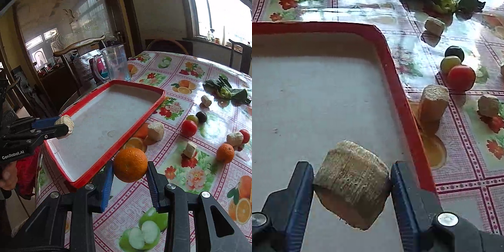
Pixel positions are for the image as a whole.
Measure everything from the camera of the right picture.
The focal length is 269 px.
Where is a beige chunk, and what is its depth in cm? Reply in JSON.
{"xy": [352, 189], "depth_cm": 10.8}
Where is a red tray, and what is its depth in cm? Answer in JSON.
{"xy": [306, 104], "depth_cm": 26.2}
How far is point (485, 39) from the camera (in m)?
0.41
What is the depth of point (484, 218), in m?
0.19
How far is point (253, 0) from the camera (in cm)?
40.6
